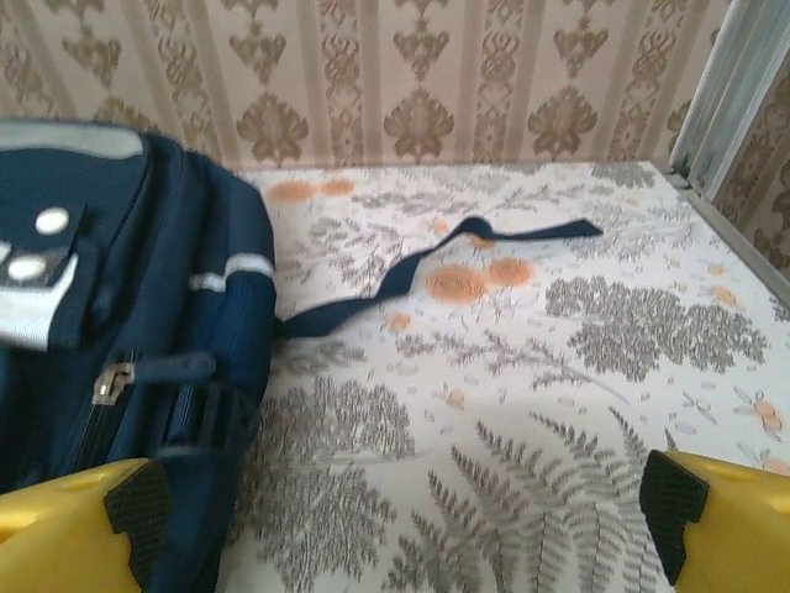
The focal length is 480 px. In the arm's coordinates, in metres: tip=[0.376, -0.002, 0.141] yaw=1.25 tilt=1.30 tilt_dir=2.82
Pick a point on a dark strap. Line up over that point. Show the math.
Dark strap: pixel (403, 274)
Going straight down, the gripper lands: below the image
Offset right in the image ≈ 0.004 m
Offset up in the image ≈ 0.207 m
Image right, in the arm's axes = (cos(yaw), sin(yaw)) = (cos(1.25), sin(1.25)) = (0.315, 0.949)
Image up, in the arm's axes = (-sin(yaw), cos(yaw)) = (-0.949, 0.315)
Move = offset right × image right + offset up × image up = 0.004 × (0.315, 0.949) + 0.207 × (-0.949, 0.315) = (-0.195, 0.069) m
Goal = tip + move = (0.376, -0.002) + (-0.195, 0.069) = (0.181, 0.067) m
Length of the move = √((-0.195)² + 0.069²) = 0.207 m
Lined up already (within 0.02 m)? 0.207 ≥ 0.02, so no
